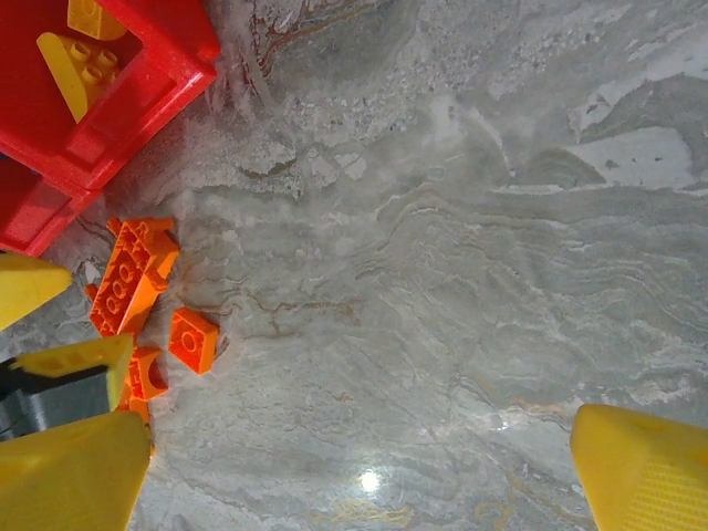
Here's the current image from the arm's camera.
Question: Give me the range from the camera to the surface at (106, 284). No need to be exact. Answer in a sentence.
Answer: The surface at (106, 284) appears at a camera distance of 0.29m.

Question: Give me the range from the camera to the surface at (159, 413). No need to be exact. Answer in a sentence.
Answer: The surface at (159, 413) appears at a camera distance of 0.33m.

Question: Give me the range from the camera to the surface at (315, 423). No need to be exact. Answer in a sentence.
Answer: The surface at (315, 423) appears at a camera distance of 0.24m.

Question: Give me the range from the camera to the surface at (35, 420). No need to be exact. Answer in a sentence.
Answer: The surface at (35, 420) appears at a camera distance of 0.19m.

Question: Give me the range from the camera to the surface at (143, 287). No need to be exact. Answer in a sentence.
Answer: The surface at (143, 287) appears at a camera distance of 0.27m.

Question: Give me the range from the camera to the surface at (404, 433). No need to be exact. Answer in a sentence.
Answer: The surface at (404, 433) appears at a camera distance of 0.21m.

